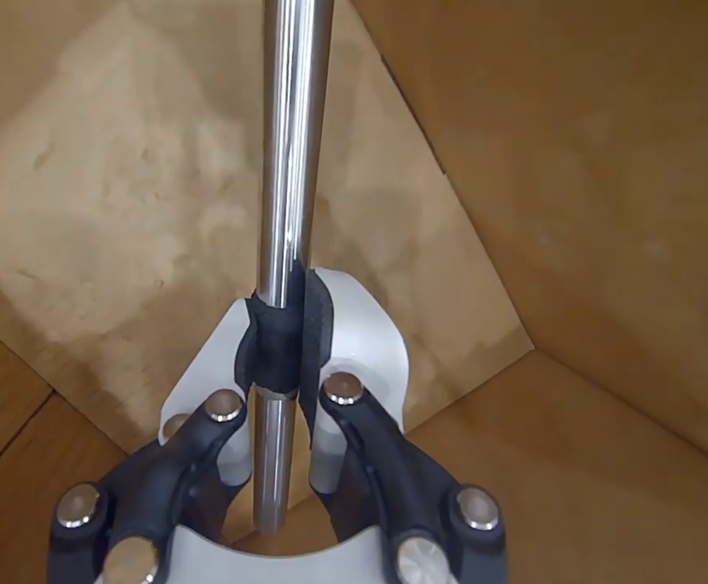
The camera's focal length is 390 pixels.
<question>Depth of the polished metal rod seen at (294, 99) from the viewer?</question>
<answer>Approximately 9.0 cm.</answer>
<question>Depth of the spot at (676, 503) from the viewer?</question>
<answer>Approximately 15.0 cm.</answer>
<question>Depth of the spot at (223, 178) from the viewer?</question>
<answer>Approximately 16.8 cm.</answer>
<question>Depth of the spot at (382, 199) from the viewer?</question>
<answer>Approximately 18.9 cm.</answer>
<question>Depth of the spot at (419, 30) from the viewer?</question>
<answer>Approximately 13.1 cm.</answer>
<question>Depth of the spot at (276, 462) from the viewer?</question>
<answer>Approximately 13.9 cm.</answer>
